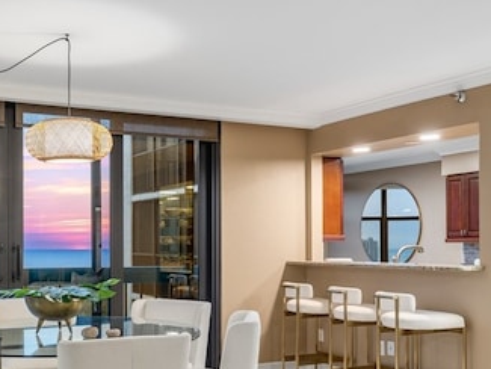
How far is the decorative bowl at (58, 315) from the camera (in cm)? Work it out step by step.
Endpoints: (23, 298), (84, 303)
Physical span ≈ 32.8 cm
Apparent span = √((84 - 23)² + (303 - 298)²) = 61 px
Focal length ≈ 690 px
Distance from the camera = focal length × physical span / apparent span = 690 × 32.8 / 61 = 371.0 cm
